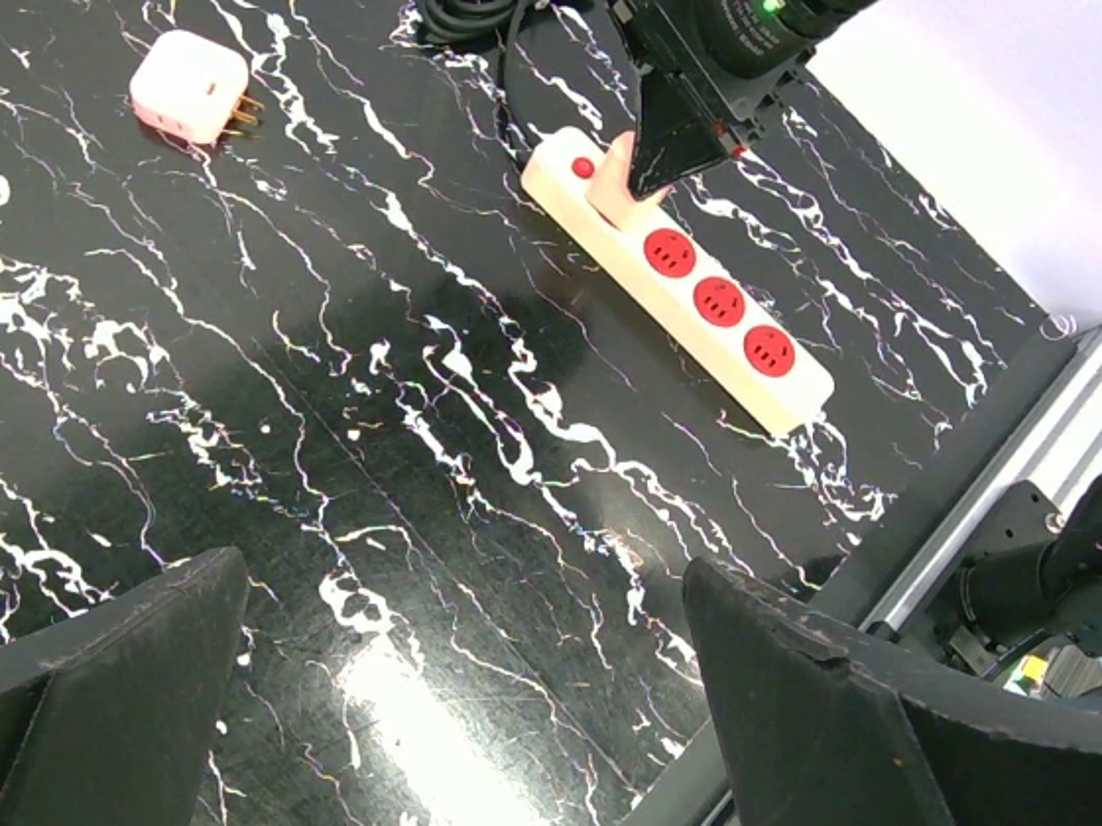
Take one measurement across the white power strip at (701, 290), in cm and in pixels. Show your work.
Physical size ≈ 25.1 cm
Endpoints: (546, 137), (822, 410)
Apparent size = √((822 − 546)² + (410 − 137)²) = 388 px
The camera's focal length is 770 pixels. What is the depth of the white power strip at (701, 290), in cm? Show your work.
Depth = focal length × physical size / apparent size = 770 × 25.1 / 388 = 49.8 cm
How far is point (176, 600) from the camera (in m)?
0.115
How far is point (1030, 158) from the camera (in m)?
0.592
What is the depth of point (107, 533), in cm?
39.0
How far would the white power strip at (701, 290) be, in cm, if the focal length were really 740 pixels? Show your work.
Depth = focal length × physical size / apparent size = 740 × 25.1 / 388 = 47.9 cm
